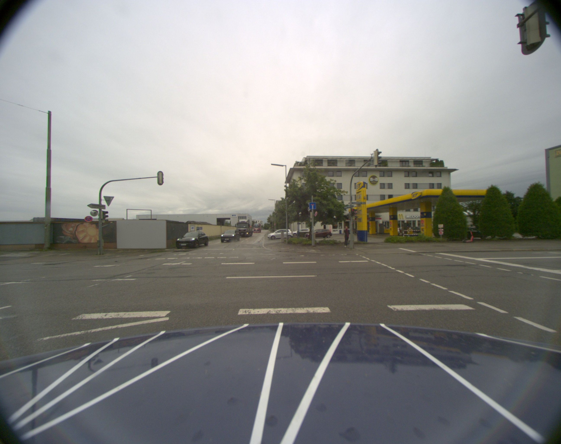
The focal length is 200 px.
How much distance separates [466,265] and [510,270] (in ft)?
4.43

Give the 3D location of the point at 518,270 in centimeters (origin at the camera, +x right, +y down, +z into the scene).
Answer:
(928, 182, 772)

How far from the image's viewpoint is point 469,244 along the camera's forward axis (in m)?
17.2

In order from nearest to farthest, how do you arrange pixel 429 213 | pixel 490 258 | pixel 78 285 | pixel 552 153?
1. pixel 78 285
2. pixel 490 258
3. pixel 429 213
4. pixel 552 153

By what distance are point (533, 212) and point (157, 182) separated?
35.4m

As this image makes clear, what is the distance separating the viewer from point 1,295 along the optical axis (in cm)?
564

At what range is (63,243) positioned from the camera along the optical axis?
53.5 feet

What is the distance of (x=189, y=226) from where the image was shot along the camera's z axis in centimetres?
2518

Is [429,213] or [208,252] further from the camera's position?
[429,213]

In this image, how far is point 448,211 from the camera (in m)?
19.0

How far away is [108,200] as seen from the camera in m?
14.4

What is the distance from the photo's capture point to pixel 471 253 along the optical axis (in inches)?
521

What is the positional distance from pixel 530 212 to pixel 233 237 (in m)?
32.9

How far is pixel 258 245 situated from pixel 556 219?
97.6 feet

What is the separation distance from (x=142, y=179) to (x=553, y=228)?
37307mm

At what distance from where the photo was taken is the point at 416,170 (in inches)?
1828

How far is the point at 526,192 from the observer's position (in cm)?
2101

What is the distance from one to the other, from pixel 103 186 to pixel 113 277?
412 inches

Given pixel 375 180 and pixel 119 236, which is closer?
pixel 119 236

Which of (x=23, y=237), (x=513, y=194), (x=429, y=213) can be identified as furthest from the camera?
(x=513, y=194)

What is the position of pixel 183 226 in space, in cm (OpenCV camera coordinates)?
(-1173, 33, 2349)

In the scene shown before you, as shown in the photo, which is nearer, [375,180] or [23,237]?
[23,237]

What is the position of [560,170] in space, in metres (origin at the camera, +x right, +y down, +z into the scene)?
(62.27, -11.91, 44.04)
